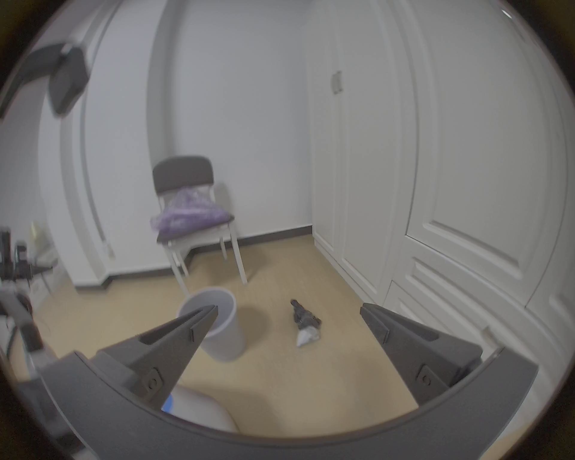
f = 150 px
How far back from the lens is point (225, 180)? As far as I can tell, point (225, 180) is 1.130 m from the camera.
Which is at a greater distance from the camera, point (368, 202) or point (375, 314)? Checking point (368, 202) against point (375, 314), the farther from the camera turns out to be point (368, 202).
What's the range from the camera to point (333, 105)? Along the camera's viewing axis, point (333, 105) is 0.582 m out.
